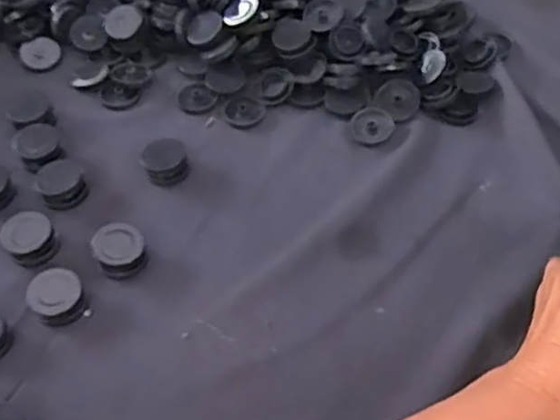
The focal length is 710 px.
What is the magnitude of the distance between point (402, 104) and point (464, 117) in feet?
0.171

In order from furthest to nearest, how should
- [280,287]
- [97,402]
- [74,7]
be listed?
1. [74,7]
2. [280,287]
3. [97,402]

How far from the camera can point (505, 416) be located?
12.82 inches

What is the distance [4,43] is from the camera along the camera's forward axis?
648 millimetres

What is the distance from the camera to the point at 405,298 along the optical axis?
0.462 meters

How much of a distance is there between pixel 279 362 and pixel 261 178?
160 millimetres

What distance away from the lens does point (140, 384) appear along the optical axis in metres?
0.435

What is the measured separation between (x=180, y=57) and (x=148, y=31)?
1.56 inches

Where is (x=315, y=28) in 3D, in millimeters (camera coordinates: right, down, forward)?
(31, -155, 613)

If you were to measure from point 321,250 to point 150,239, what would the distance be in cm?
11.9

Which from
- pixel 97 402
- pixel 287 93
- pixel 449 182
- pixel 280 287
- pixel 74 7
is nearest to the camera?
pixel 97 402

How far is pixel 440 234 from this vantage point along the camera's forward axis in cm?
49.9

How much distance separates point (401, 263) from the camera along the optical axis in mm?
481

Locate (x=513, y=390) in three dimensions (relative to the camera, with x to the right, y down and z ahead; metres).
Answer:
(0.112, 0.087, 0.335)

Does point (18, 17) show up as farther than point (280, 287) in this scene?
Yes

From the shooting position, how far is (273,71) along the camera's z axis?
1.975 ft

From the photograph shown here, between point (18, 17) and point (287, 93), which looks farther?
point (18, 17)

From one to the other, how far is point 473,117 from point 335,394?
26.8cm

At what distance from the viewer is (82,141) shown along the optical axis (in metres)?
0.562

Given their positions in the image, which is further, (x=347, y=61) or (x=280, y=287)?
(x=347, y=61)

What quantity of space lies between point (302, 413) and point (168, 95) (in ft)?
0.998

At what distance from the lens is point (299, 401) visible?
421 mm

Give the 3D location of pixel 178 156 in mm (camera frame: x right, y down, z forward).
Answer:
(-75, -40, 538)
